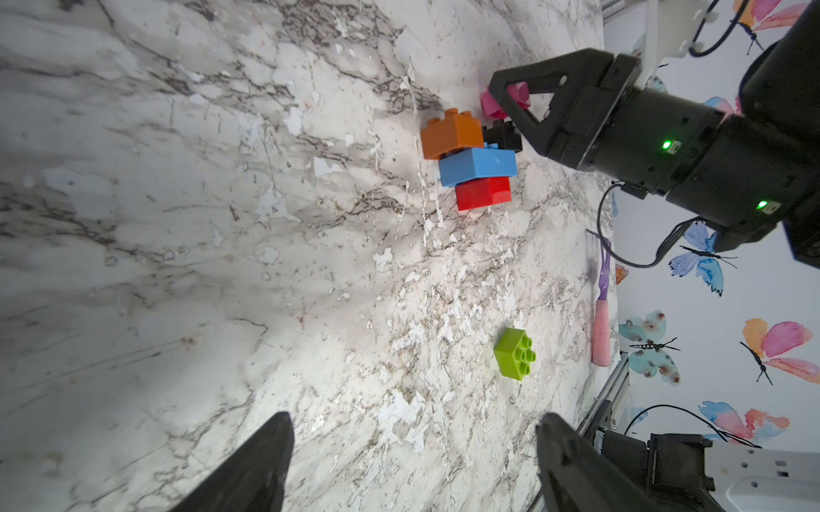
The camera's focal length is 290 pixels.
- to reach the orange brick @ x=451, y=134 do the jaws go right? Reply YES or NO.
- YES.
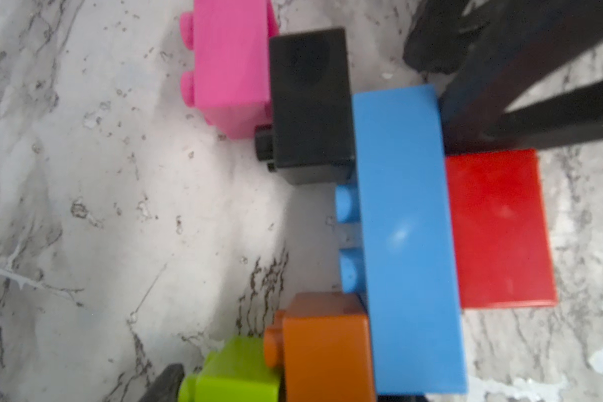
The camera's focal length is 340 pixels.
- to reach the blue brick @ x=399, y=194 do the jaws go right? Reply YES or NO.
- YES.
